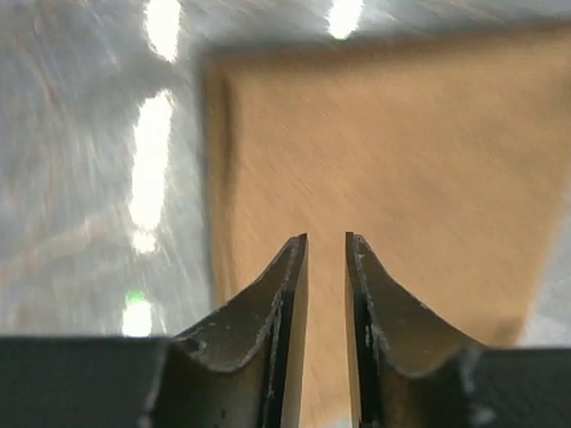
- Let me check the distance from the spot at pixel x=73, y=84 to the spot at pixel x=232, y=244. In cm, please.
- 10.1 cm
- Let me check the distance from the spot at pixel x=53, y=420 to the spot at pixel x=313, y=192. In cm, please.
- 22.7 cm
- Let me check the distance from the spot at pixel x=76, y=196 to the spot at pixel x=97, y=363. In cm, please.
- 18.0 cm
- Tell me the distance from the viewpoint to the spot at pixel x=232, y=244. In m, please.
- 0.248 m
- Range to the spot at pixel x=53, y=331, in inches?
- 8.9 in
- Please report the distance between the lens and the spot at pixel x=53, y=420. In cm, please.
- 3.3 cm
